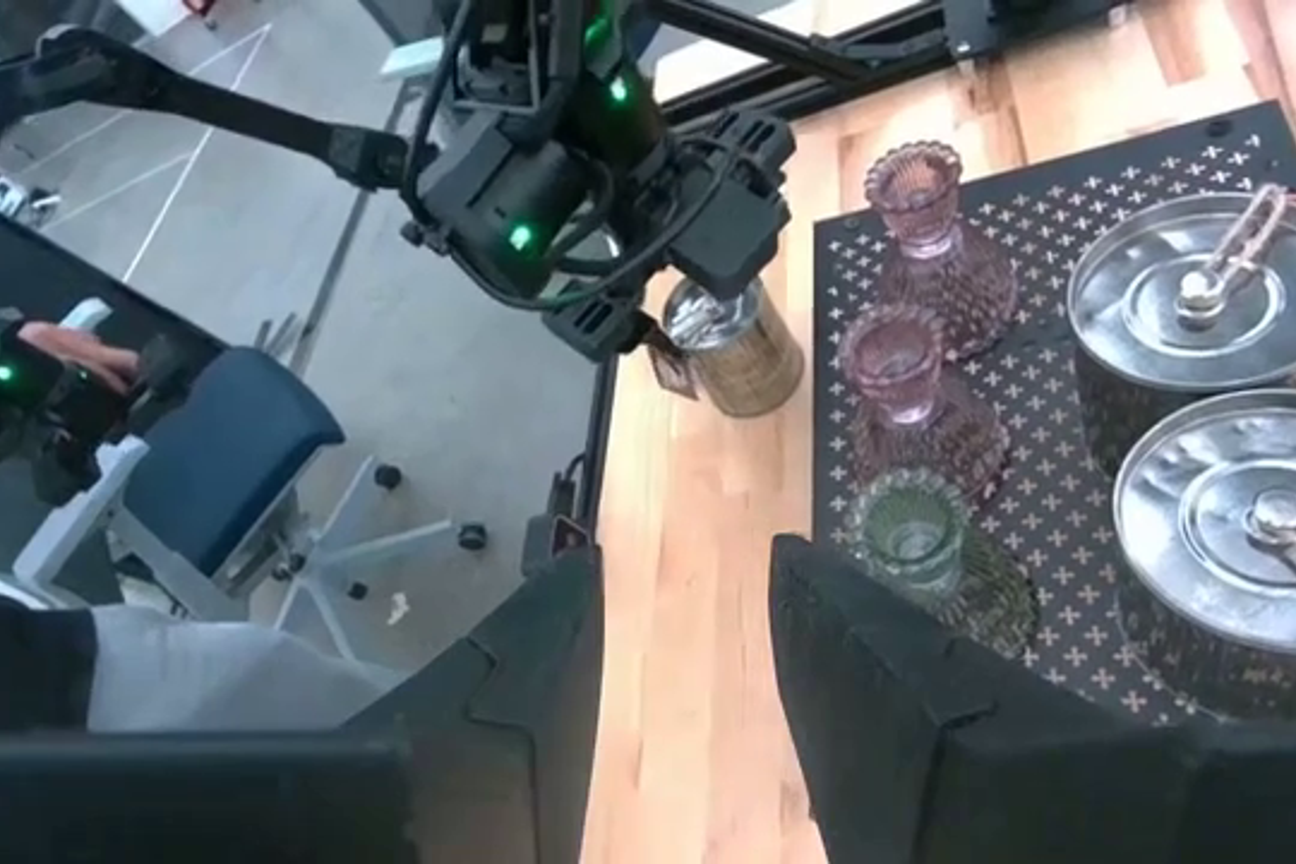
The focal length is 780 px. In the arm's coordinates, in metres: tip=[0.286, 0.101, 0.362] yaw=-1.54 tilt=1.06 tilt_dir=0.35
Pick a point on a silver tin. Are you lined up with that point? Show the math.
Silver tin: at (1160, 361)
Where the gripper would land if lowered vertically: (1012, 862)
Gap right in the image: about 0.100 m
Gap up in the image: about 0.113 m
Image right, in the arm's axes = (cos(yaw), sin(yaw)) = (cos(-1.54), sin(-1.54)) = (0.031, -1.000)
Image up, in the arm's axes = (-sin(yaw), cos(yaw)) = (1.000, 0.031)
Move = gap right * image right + gap up * image up = 0.100 * (0.031, -1.000) + 0.113 * (1.000, 0.031) = (0.116, -0.096) m
Goal = tip + move = (0.286, 0.101) + (0.116, -0.096) = (0.402, 0.005) m
Distance to move = sqrt(0.116^2 + (-0.096)^2) = 0.151 m
Lined up (within 0.02 m)? 0.151 >= 0.02, so no
